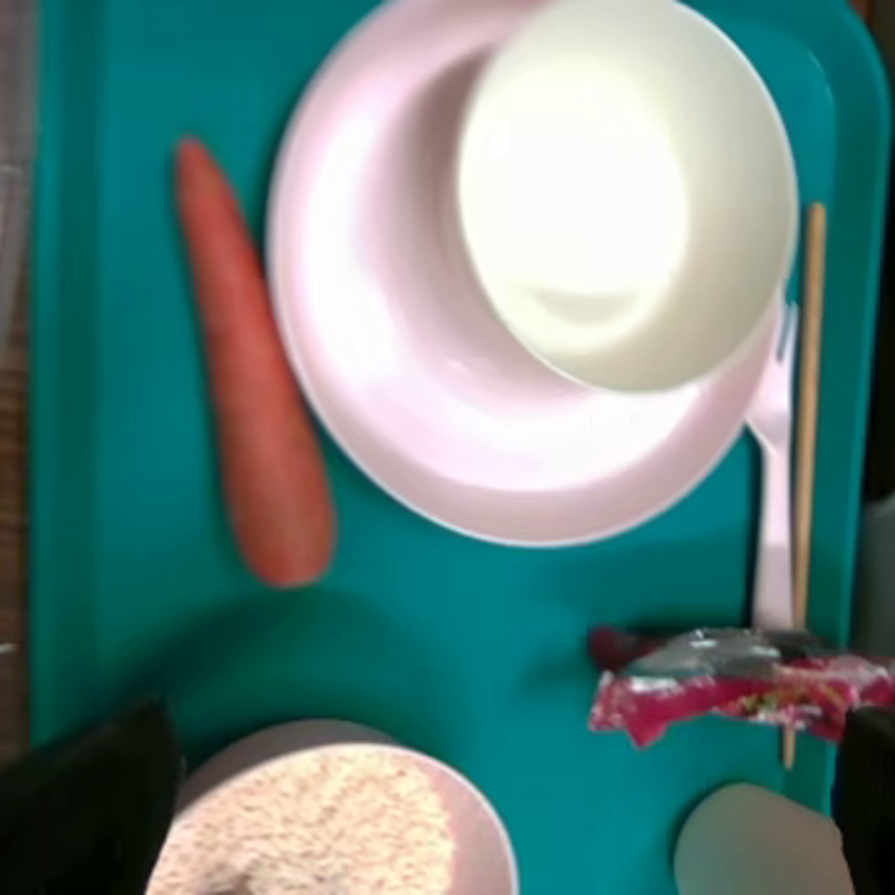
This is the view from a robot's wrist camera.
Prompt: How should I move, left or right, to get my gripper in line with the white bowl located at x=625, y=160?
A. left B. right
Response: B.

Prompt: Robot, how far forward along the gripper's pointing direction is the red shiny snack wrapper from your fingertips?
A. 22.1 cm B. 9.3 cm C. 14.3 cm D. 6.0 cm
Response: C.

Prompt: Find the distance between the white bowl located at x=625, y=160 and the camera.
A. 15.7 cm B. 8.6 cm C. 28.5 cm
Response: C.

Prompt: remaining fingertip advance to the pale pink plate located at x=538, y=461?
A. 11.1 cm B. 18.3 cm C. 30.1 cm
Response: B.

Prompt: State the lateral offset of the red shiny snack wrapper with respect to the gripper tips.
A. left by 8.6 cm B. right by 8.6 cm
Response: B.

